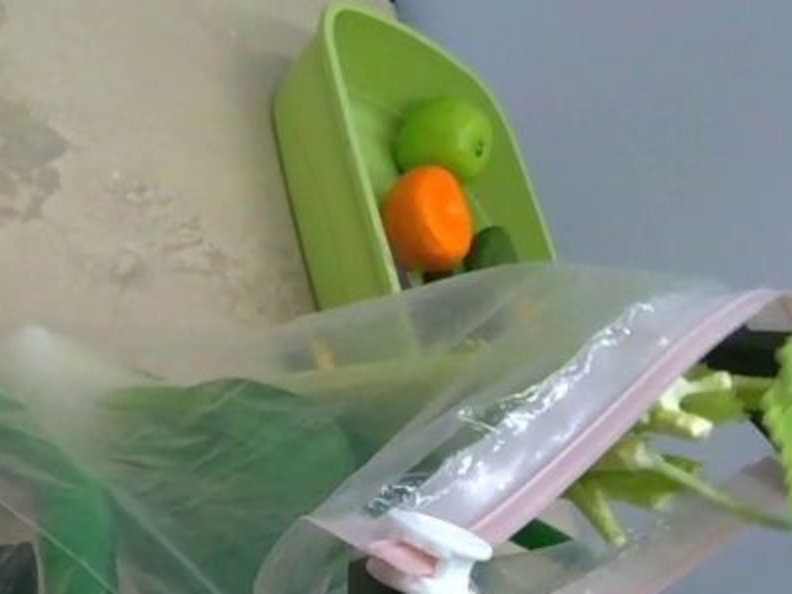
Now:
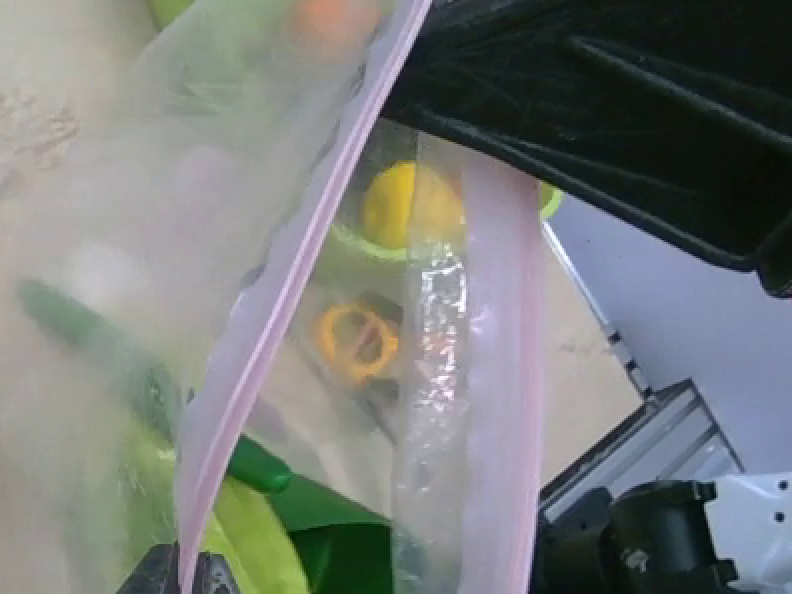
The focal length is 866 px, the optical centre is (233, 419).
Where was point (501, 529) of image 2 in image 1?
moved
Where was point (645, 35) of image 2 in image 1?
moved
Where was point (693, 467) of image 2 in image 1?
out of view
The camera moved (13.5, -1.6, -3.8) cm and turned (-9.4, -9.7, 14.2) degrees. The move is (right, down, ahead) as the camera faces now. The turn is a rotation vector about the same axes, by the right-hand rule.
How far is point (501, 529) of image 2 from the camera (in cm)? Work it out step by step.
Same point in image 1: it moved, so can't triangulate
Depth ≈ 17.3 cm
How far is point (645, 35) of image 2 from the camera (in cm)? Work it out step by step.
Same point in image 1: it moved, so can't triangulate
Depth ≈ 14.4 cm
